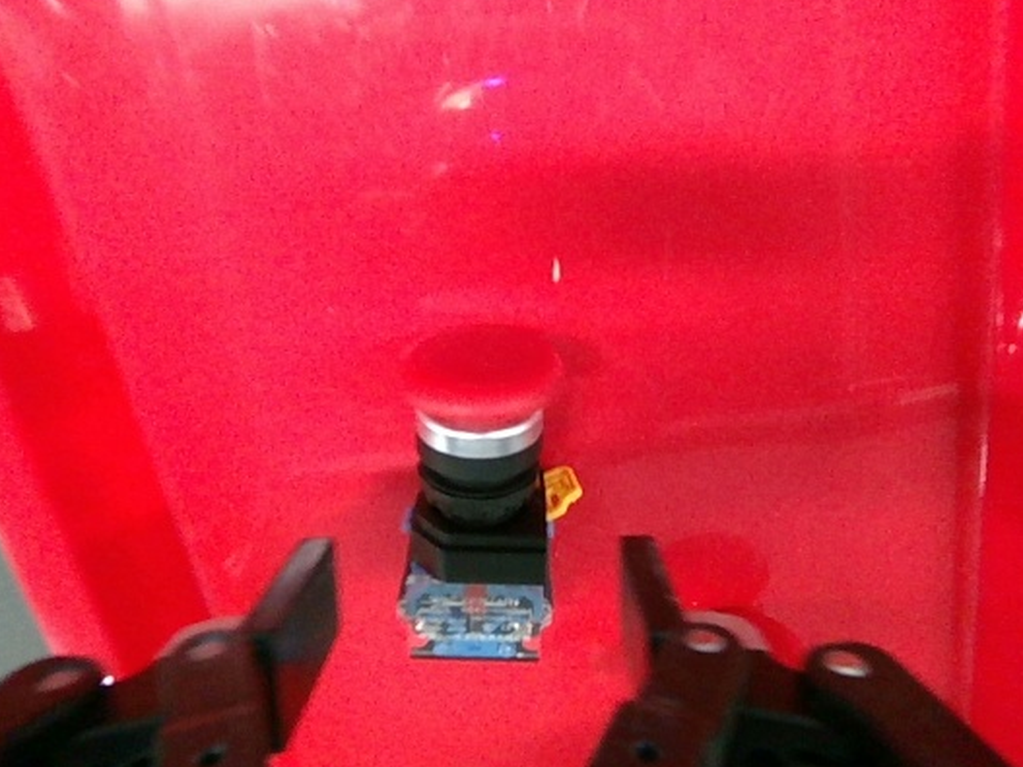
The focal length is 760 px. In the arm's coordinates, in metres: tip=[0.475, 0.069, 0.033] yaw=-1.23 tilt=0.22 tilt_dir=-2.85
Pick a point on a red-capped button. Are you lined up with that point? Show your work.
Red-capped button: pixel (476, 476)
Spot straight below the gripper: (481, 580)
Gap right in the picture ~ 0.000 m
Gap up in the picture ~ 0.027 m
Picture right, in the arm's axes = (cos(yaw), sin(yaw)) = (cos(-1.23), sin(-1.23)) = (0.334, -0.942)
Picture up, in the arm's axes = (-sin(yaw), cos(yaw)) = (0.942, 0.334)
Move = gap right * picture right + gap up * picture up = 0.000 * (0.334, -0.942) + 0.027 * (0.942, 0.334) = (0.025, 0.009) m
New position = tip + move = (0.475, 0.069) + (0.025, 0.009) = (0.500, 0.078) m
Length of the move = sqrt(0.025**2 + 0.009**2) = 0.027 m
Lined up (within 0.02 m)? 0.027 >= 0.02, so no
